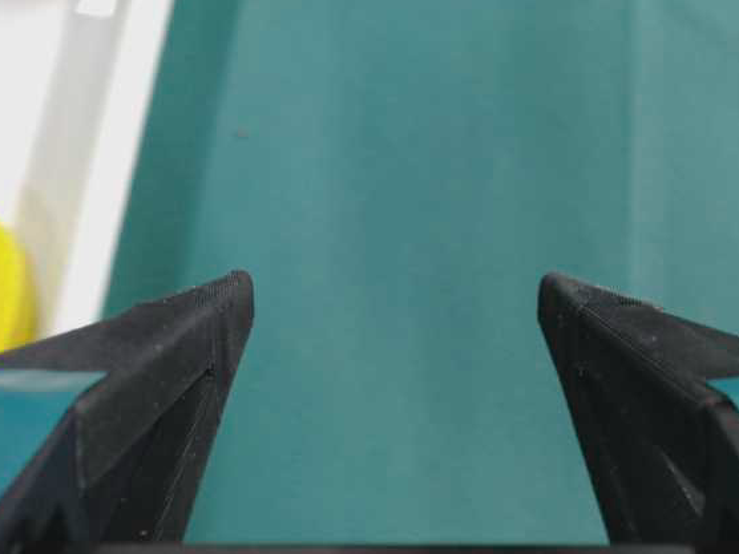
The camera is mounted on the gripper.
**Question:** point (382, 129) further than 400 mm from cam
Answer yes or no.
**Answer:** No.

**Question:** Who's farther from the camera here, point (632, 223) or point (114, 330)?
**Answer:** Point (632, 223).

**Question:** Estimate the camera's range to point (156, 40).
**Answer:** 237 mm.

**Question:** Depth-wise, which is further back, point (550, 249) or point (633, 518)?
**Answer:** Point (550, 249).

